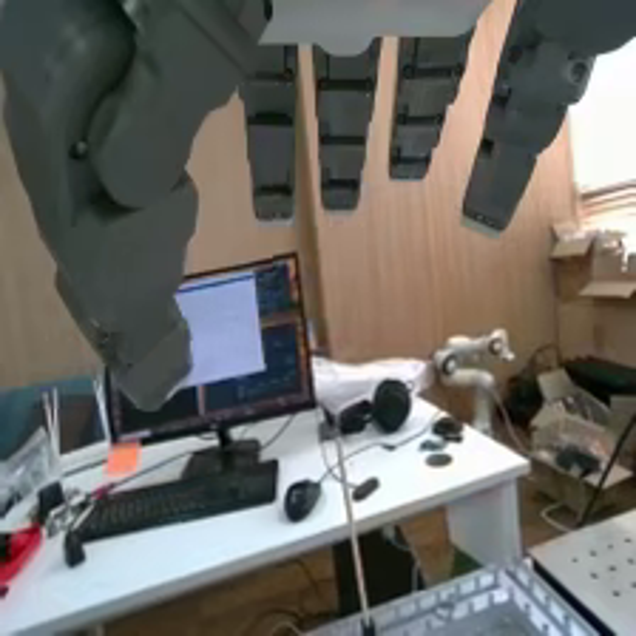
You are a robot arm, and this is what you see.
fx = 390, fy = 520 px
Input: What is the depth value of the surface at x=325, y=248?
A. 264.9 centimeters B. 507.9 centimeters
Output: A
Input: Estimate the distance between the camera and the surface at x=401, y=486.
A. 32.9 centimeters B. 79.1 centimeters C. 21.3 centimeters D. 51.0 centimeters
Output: B
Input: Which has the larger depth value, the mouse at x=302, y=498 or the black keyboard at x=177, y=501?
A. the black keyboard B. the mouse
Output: A
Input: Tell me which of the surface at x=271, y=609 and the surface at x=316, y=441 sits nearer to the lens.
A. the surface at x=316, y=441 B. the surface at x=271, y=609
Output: A
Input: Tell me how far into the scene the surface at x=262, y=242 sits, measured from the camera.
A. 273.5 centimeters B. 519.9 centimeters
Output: A
